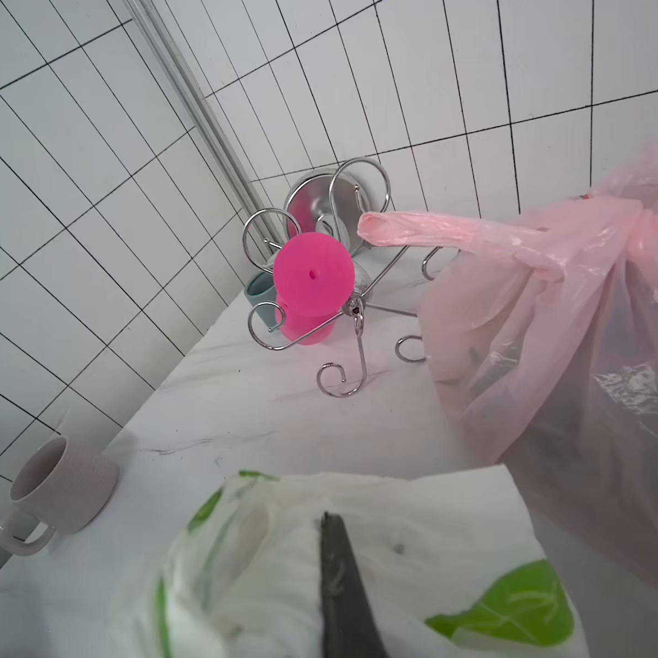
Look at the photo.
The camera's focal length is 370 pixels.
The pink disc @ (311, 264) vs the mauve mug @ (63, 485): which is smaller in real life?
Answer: pink disc
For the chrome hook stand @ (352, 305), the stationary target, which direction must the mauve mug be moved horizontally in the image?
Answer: right
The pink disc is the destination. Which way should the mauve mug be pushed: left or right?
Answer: right
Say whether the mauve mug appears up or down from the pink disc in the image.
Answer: down
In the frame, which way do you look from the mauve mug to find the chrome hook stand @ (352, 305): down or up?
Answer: up
